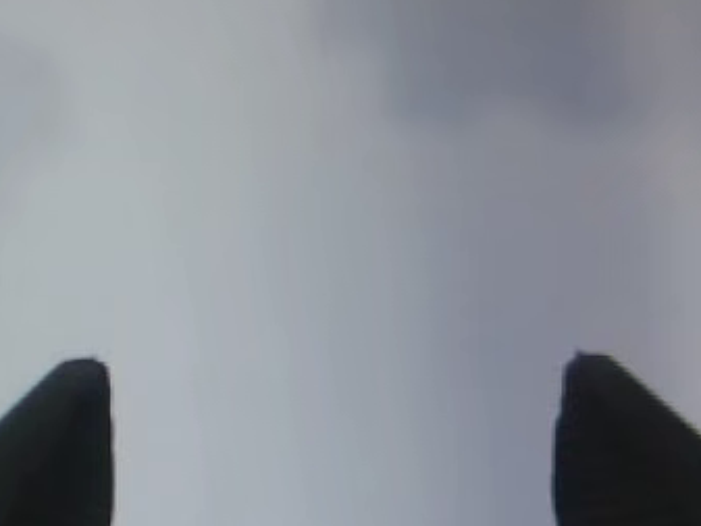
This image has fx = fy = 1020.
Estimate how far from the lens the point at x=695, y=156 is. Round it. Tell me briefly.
The depth is 28 cm.
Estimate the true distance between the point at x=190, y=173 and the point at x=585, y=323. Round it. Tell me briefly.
About 11 cm.
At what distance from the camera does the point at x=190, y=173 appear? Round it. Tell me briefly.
27 cm, roughly.
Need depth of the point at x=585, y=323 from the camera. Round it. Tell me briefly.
The depth is 28 cm.
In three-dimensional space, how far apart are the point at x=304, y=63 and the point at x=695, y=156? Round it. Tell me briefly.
That's roughly 11 cm.
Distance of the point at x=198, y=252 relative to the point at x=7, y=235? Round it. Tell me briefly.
I get 5 cm.
